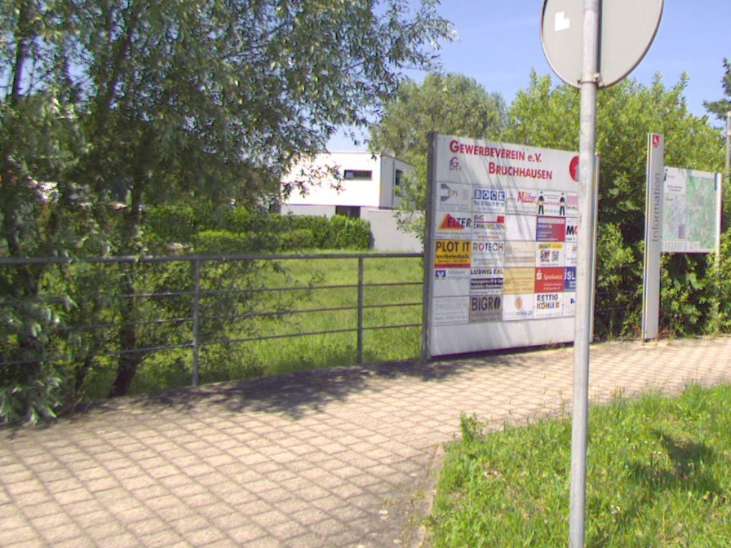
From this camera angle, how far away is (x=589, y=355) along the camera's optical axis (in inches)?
326

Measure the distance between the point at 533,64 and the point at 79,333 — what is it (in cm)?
703

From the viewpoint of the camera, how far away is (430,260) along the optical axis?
761 cm

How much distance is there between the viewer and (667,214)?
944 centimetres

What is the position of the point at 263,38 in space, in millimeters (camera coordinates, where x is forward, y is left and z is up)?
(6421, 785, 1789)

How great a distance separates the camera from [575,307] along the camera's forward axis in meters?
8.85

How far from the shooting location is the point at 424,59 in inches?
290

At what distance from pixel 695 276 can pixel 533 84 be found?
322 cm

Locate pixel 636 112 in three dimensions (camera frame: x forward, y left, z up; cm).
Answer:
(992, -345, 196)

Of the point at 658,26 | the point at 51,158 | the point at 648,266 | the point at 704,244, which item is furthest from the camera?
the point at 704,244

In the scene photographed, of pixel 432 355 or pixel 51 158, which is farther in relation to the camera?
pixel 432 355

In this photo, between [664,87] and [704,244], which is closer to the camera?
[704,244]

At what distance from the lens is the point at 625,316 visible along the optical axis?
990cm

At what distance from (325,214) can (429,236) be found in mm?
47627

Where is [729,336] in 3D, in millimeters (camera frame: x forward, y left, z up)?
(9732, -4544, -752)

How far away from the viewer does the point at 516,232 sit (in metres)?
8.25

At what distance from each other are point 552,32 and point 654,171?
6493mm

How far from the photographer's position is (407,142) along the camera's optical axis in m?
76.7

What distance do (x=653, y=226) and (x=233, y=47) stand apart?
534 centimetres

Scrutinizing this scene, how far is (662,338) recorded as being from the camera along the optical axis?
9.44 metres

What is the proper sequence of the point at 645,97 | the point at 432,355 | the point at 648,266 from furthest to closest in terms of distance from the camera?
the point at 645,97 → the point at 648,266 → the point at 432,355

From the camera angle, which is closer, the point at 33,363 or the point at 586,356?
the point at 33,363

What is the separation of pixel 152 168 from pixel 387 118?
9.33 feet
